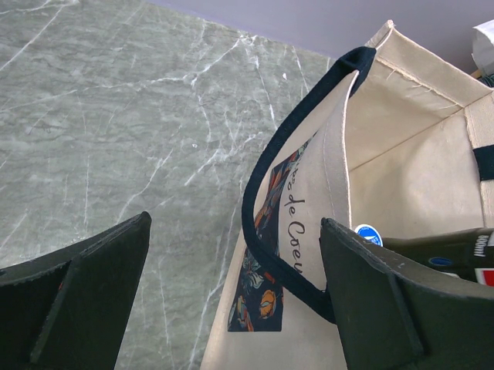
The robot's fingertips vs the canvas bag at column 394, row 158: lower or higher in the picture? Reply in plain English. In the picture, the robot's fingertips appear lower than the canvas bag at column 394, row 158.
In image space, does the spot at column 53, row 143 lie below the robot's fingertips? No.
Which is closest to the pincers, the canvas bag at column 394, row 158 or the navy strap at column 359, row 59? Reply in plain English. Of the canvas bag at column 394, row 158 and the navy strap at column 359, row 59, the fingers are closer to the navy strap.
